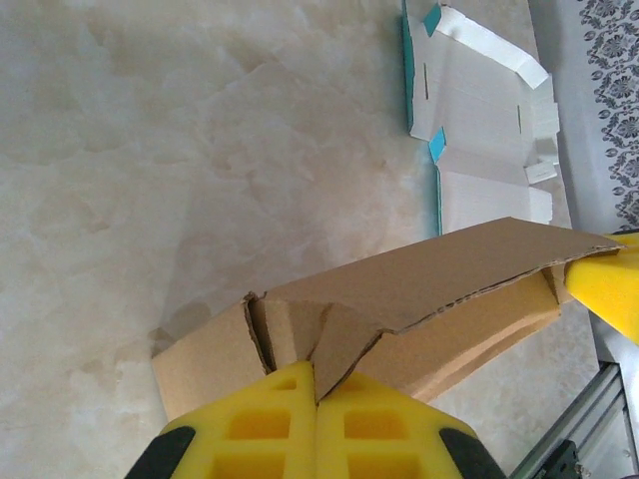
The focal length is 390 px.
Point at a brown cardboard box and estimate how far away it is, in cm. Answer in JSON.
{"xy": [415, 314], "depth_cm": 8.3}
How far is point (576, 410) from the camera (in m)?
0.537
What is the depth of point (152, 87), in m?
0.242
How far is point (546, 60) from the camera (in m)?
0.632
